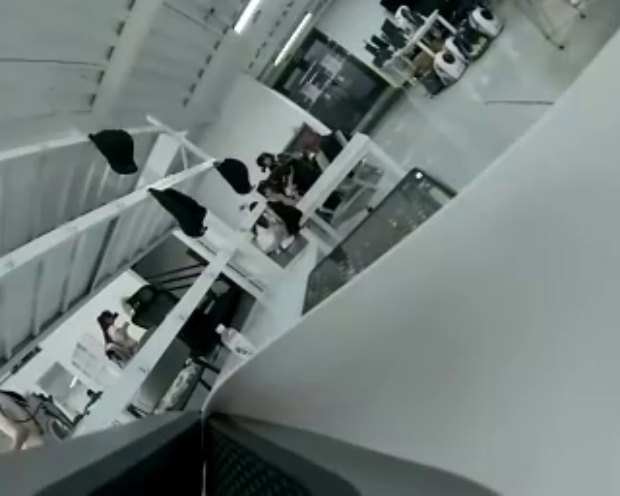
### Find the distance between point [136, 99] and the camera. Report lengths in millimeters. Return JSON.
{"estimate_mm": 2428}

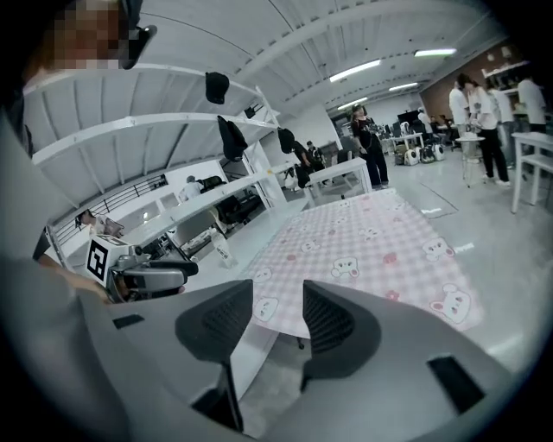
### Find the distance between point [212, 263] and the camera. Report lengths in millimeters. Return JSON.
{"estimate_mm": 808}

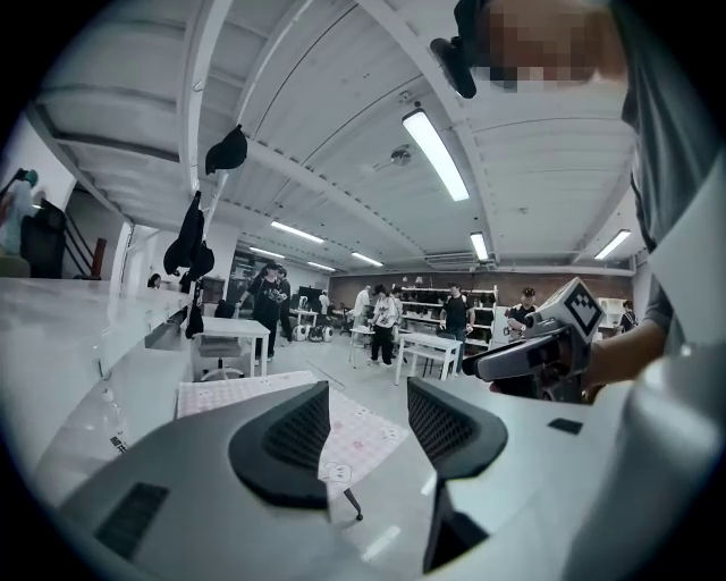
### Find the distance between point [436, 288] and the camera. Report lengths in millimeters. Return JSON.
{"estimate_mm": 4503}

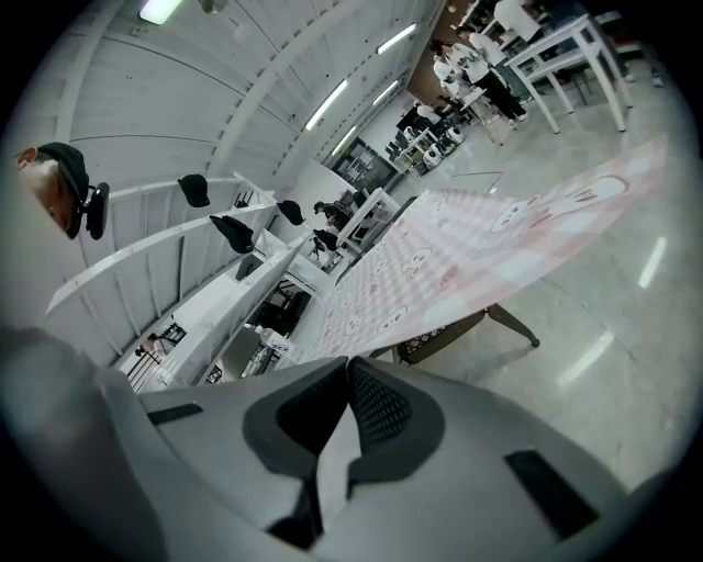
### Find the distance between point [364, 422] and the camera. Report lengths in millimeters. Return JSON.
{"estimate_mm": 80}

